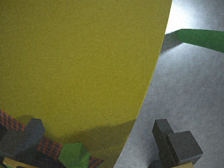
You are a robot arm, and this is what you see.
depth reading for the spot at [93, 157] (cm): 14
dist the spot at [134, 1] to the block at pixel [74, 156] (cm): 14
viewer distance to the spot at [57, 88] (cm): 10
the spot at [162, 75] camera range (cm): 75
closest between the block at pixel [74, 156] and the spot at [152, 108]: block at pixel [74, 156]
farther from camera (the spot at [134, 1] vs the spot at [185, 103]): spot at [185, 103]
